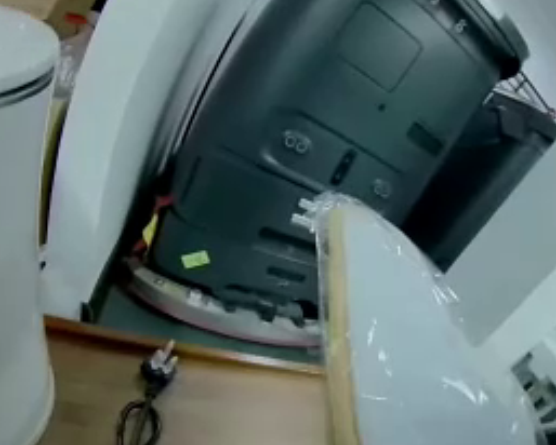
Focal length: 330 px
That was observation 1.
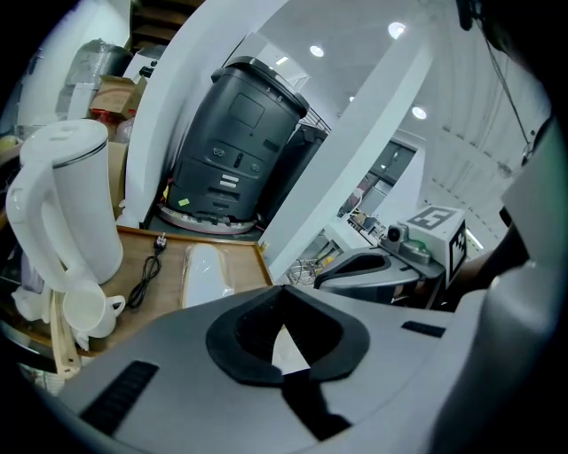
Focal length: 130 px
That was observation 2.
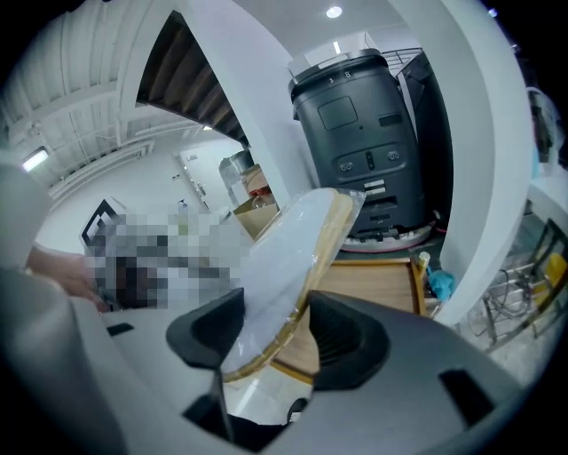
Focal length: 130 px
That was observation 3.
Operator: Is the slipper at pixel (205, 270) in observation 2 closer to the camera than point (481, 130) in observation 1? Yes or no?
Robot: Yes
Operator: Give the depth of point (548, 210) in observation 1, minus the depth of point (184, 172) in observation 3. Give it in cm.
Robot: -180.8cm
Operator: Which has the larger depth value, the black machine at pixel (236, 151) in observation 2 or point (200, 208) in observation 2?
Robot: Point (200, 208) in observation 2
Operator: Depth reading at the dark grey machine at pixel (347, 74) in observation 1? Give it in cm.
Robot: 65.2cm
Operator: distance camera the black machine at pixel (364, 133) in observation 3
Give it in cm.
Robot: 45.0cm
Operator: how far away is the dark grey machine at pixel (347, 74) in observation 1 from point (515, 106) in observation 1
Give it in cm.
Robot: 62.8cm
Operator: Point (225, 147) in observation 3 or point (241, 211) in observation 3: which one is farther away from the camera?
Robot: Point (225, 147) in observation 3
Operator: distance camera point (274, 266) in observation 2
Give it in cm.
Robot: 87.6cm
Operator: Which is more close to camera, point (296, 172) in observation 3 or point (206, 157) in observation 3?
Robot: Point (296, 172) in observation 3
